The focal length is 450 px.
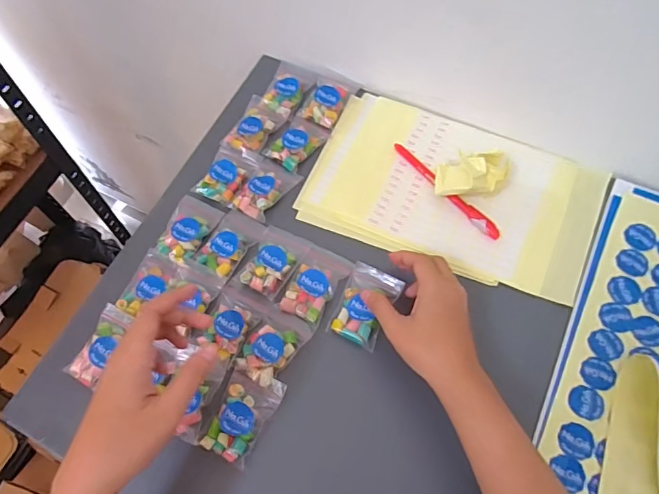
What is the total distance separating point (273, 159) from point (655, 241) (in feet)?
1.297

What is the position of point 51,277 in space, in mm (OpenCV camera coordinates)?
(-815, 88, 1227)

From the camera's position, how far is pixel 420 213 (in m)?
0.485

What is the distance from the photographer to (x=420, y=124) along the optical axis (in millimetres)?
538

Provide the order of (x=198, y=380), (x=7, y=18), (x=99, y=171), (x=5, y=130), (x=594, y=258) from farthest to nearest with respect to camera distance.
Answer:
(x=99, y=171) > (x=7, y=18) > (x=5, y=130) > (x=594, y=258) > (x=198, y=380)

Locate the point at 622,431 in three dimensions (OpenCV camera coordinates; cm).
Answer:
(24.0, 15.5, 38.7)

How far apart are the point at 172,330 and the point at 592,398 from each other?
0.362 meters

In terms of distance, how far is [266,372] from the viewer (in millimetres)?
393

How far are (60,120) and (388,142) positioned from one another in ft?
3.257

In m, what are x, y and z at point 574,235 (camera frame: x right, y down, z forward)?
(0.243, -0.009, 0.484)

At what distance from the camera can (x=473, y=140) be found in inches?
21.00

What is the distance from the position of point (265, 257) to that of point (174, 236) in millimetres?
99

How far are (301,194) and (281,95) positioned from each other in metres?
0.133

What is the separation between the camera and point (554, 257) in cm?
46.9

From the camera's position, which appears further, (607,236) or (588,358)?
(607,236)

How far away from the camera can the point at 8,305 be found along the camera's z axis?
4.052 feet

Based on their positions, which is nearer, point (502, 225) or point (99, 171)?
point (502, 225)

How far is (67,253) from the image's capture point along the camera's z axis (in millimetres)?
1292

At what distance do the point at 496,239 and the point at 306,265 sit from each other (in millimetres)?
193

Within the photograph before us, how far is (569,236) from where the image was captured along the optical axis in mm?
483

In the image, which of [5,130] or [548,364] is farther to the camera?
[5,130]

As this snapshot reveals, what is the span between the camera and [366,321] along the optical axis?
0.417m

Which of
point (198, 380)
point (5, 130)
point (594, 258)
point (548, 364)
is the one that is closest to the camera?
point (198, 380)
